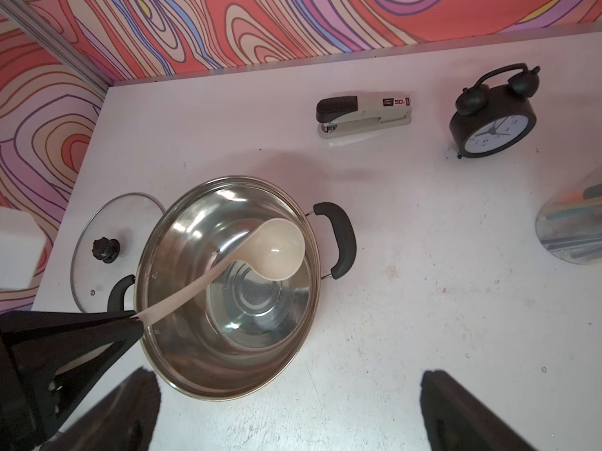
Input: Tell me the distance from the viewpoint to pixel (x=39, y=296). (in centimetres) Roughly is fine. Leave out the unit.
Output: 58
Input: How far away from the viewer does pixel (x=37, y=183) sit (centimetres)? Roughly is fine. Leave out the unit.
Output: 61
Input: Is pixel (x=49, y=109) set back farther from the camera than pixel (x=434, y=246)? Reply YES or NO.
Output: YES.
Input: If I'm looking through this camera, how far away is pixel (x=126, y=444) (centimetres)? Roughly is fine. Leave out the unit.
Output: 8
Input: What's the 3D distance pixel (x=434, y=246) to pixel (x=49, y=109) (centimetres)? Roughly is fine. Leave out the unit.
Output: 86
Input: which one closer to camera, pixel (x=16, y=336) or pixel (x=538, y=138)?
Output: pixel (x=16, y=336)
